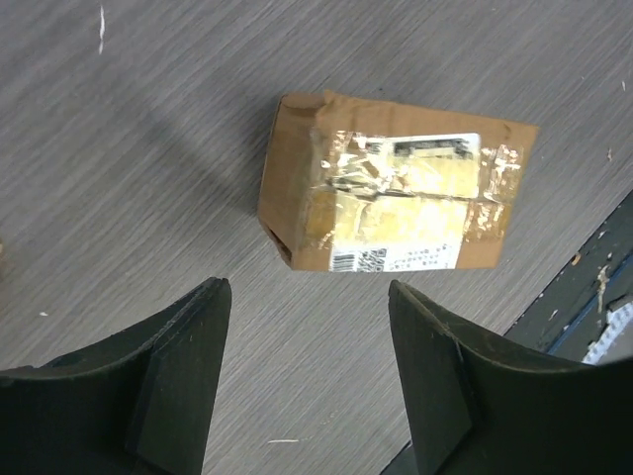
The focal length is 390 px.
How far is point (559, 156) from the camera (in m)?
0.338
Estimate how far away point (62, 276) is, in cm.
21.9
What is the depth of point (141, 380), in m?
0.073
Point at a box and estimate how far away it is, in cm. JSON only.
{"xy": [377, 185], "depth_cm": 17.0}
